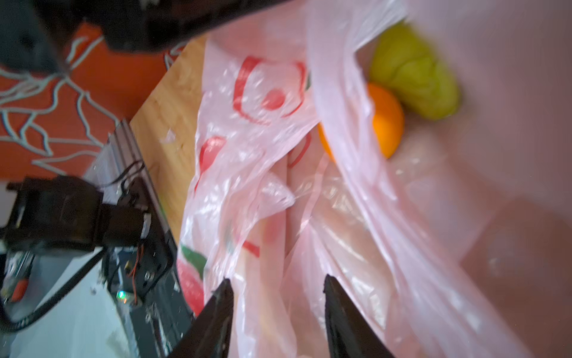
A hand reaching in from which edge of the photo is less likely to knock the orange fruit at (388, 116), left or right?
left
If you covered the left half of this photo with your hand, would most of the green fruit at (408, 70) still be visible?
yes
